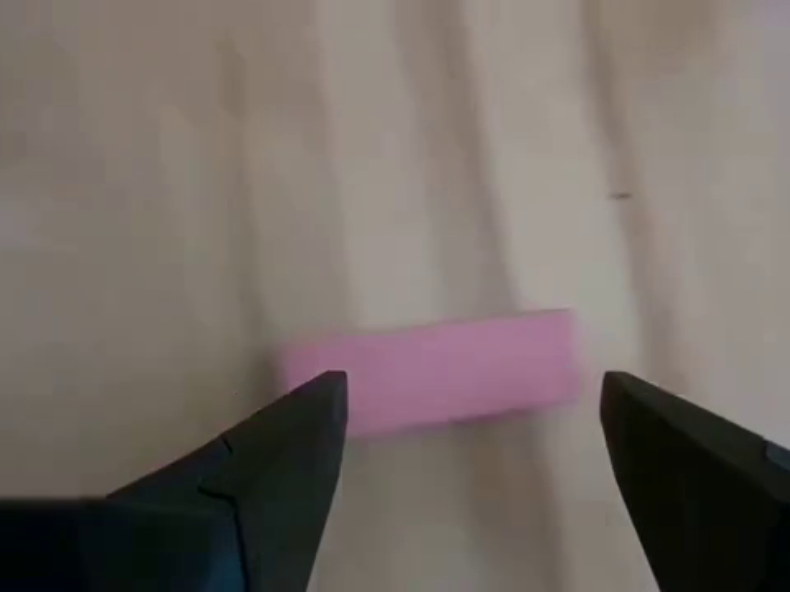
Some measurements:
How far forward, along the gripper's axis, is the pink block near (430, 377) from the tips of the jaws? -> About 1.1 inches, forward only.
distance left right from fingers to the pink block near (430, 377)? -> It comes to 0.4 inches left.
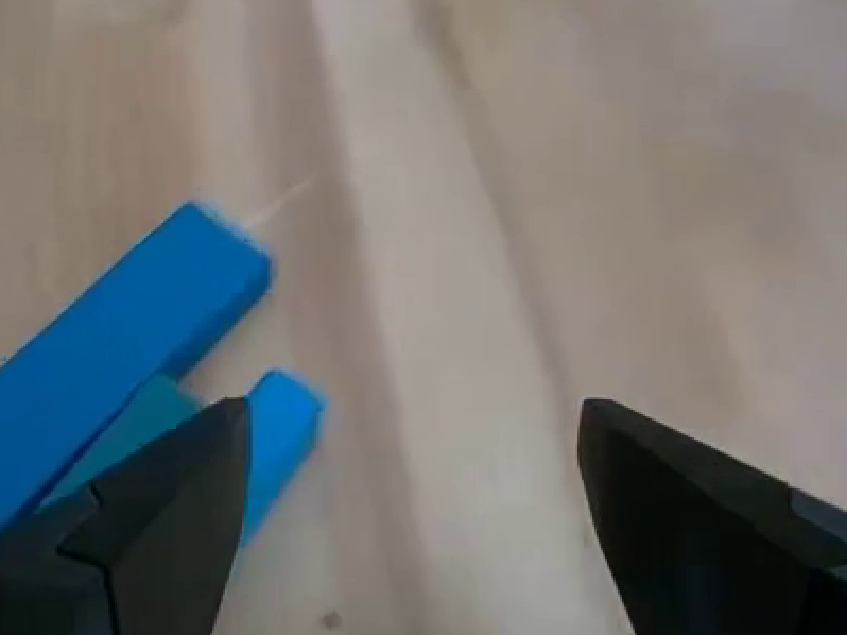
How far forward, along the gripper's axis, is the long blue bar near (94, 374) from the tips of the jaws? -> About 2.0 inches, forward only.
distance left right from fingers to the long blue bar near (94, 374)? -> It comes to 2.8 inches left.
